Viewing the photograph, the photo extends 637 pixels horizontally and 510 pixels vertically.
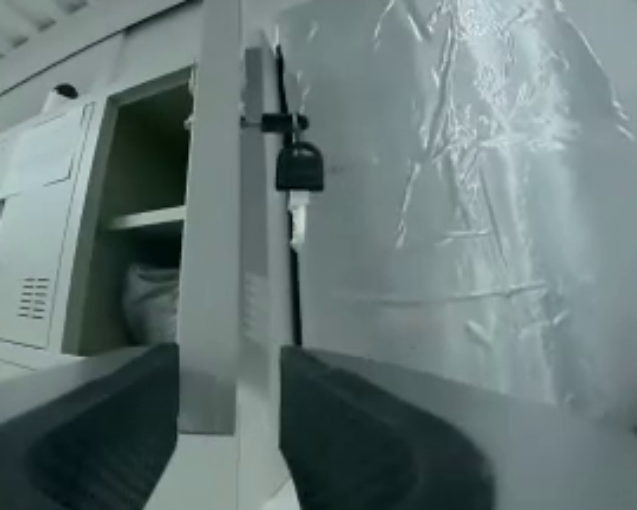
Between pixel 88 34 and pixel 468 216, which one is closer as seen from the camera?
pixel 468 216

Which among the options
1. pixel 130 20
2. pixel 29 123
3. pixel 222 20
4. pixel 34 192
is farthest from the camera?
pixel 130 20

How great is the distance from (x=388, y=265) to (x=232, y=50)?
312 mm

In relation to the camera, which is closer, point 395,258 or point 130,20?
point 395,258

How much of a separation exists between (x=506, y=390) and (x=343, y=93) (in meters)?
0.400

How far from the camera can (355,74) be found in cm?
46.8

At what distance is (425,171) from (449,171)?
2.7cm

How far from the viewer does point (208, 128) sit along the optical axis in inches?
4.99

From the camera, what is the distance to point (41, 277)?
1.430ft

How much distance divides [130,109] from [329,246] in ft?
1.379

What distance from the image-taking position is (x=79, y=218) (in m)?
0.443

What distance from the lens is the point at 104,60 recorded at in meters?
1.223

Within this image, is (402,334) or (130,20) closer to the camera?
(402,334)

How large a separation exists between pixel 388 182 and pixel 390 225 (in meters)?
0.051

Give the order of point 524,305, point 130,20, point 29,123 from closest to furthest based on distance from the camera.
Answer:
point 524,305, point 29,123, point 130,20

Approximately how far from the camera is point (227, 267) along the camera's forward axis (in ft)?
0.388

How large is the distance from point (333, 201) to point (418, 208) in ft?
0.325

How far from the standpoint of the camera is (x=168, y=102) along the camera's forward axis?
0.515 meters

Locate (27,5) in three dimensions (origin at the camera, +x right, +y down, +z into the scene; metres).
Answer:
(-1.381, -1.179, 1.064)

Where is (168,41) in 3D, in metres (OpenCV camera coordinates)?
(-0.569, -0.841, 1.151)

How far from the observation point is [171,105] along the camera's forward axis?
1.710 feet

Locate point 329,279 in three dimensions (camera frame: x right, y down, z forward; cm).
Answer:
(1.2, 2.8, 42.1)

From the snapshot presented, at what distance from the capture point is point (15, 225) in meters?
0.478
